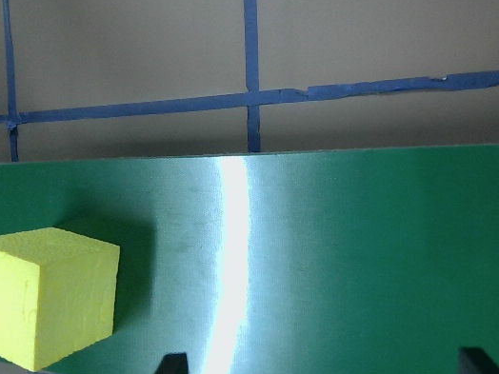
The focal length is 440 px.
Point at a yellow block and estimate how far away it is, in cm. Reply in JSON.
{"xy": [43, 296], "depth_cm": 23.9}
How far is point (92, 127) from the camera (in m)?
0.374
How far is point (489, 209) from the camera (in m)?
0.206
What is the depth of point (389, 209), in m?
0.222
